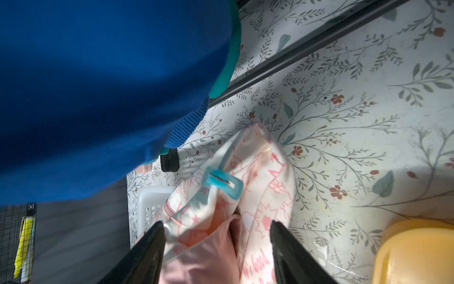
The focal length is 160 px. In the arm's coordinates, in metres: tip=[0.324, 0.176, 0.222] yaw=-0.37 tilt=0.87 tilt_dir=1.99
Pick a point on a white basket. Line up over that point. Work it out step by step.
White basket: at (153, 202)
Where the gripper would land: (305, 184)
Offset right in the picture ≈ -0.330 m
Offset up in the picture ≈ -0.067 m
Picture right, in the arm's axes = (cos(yaw), sin(yaw)) = (cos(-0.37), sin(-0.37)) = (0.932, -0.362)
Picture up, in the arm's axes = (-sin(yaw), cos(yaw)) = (0.362, 0.932)
Move = offset right × picture right + offset up × picture up = -0.330 × (0.932, -0.362) + (-0.067) × (0.362, 0.932) = (-0.332, 0.057) m
Target = tip + move = (0.324, 0.176) + (-0.332, 0.057) = (-0.008, 0.233) m
Length of the move = √((-0.332)² + 0.057²) = 0.337 m
Lined up before moving (within 0.02 m)? 0.337 ≥ 0.02, so no
